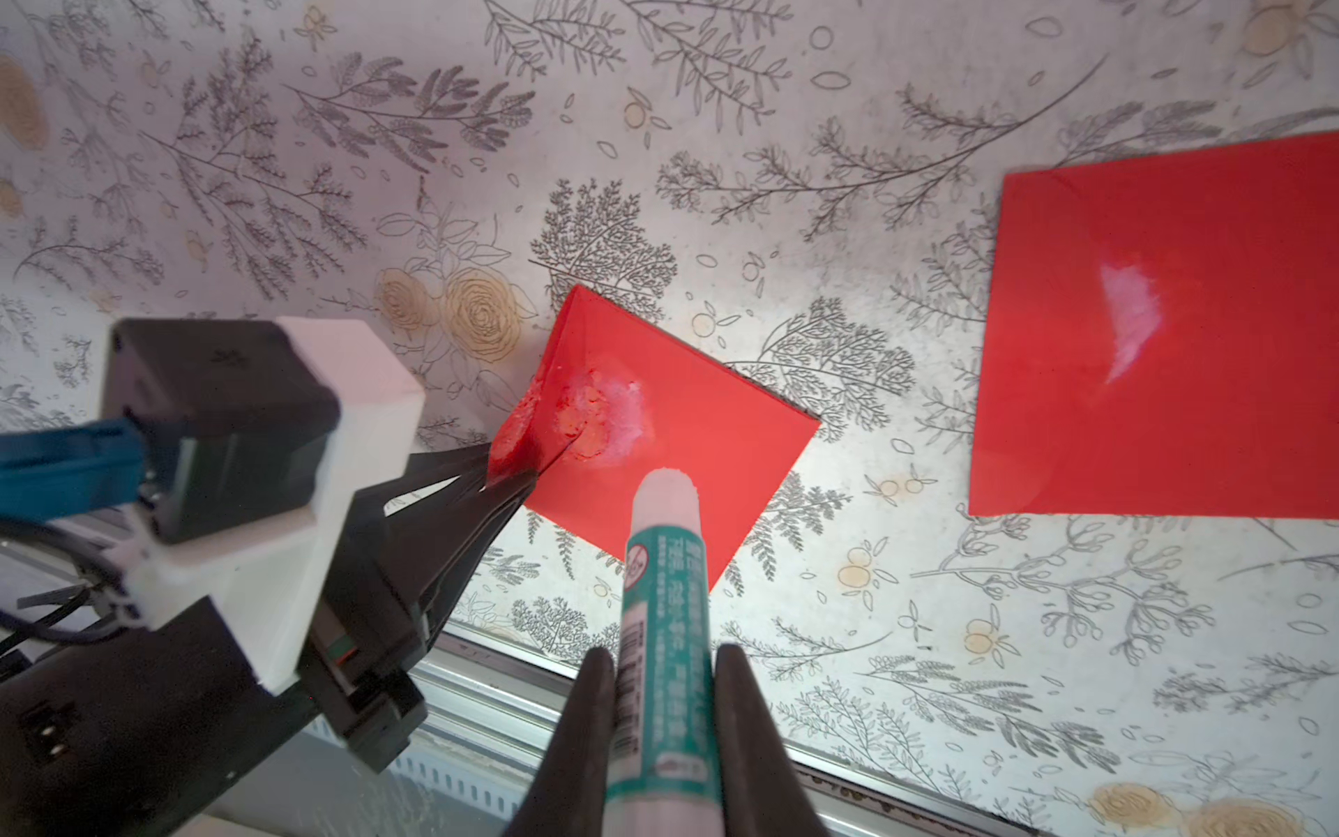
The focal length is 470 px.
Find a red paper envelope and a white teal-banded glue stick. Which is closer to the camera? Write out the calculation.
Red paper envelope: at (1160, 402), depth ≈ 14.9 cm
White teal-banded glue stick: at (662, 797), depth ≈ 6.2 cm
Compare the depths: 6.2 < 14.9
Closer: white teal-banded glue stick
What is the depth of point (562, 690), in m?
0.243
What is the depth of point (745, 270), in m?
0.161
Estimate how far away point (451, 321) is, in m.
0.190
